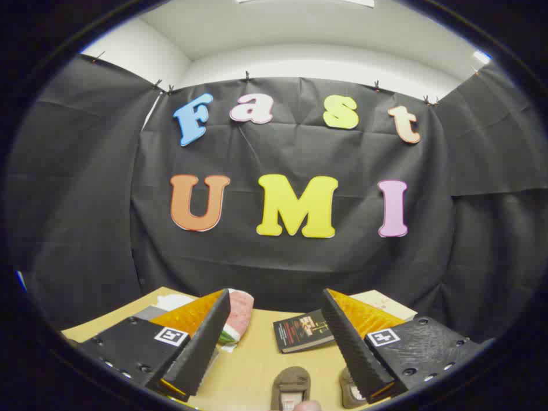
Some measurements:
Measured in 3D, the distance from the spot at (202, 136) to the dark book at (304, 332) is 111.0 centimeters.
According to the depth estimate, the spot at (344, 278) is 77.0 centimeters from the camera.
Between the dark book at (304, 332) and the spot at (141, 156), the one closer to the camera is the dark book at (304, 332).
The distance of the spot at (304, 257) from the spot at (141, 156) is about 110.4 centimeters.
